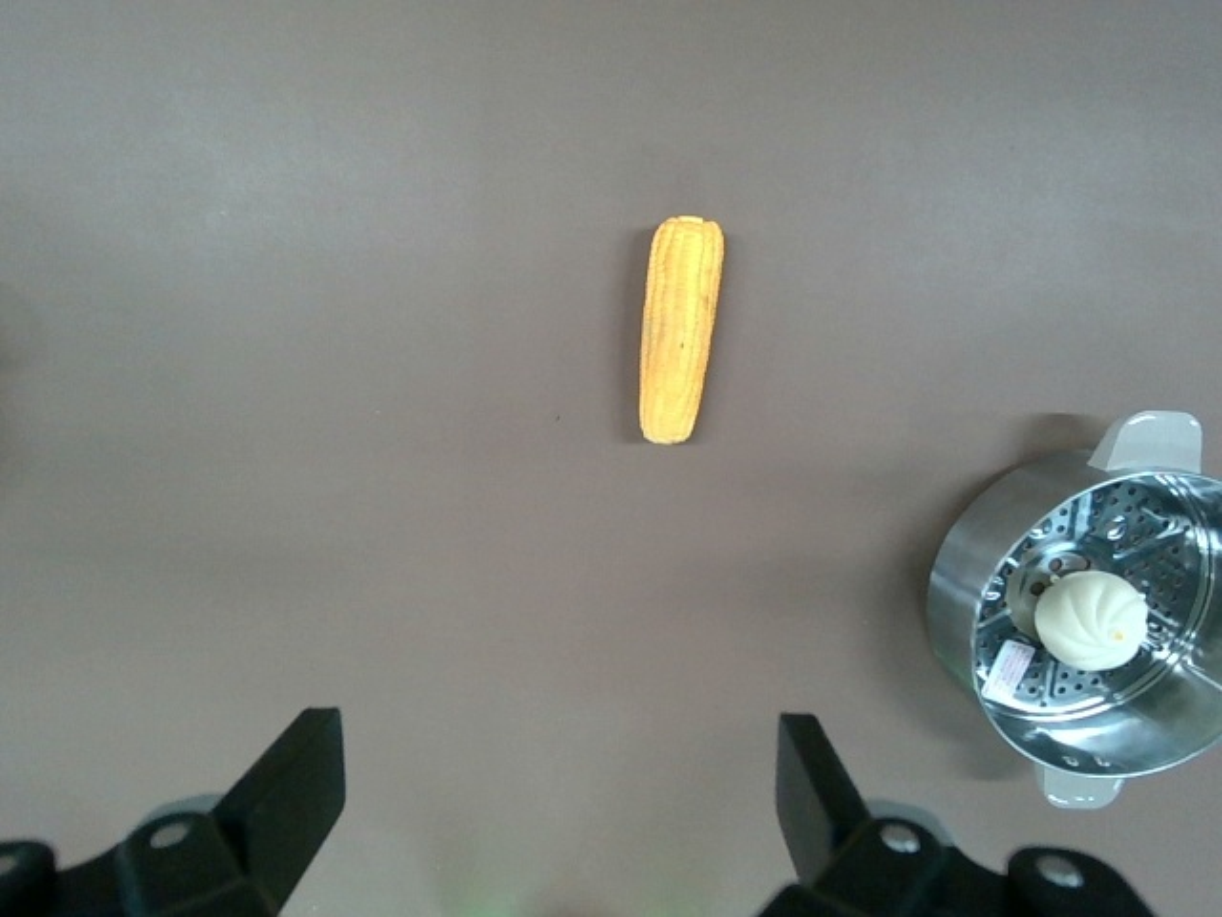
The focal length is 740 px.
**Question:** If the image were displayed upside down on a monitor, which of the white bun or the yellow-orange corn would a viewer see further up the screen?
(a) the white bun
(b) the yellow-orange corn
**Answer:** a

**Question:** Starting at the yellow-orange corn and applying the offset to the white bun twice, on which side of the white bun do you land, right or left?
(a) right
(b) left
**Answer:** a

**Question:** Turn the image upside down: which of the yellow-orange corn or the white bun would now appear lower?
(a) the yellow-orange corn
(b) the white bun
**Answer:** a

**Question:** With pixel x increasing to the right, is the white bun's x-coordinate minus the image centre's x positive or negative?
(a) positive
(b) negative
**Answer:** a

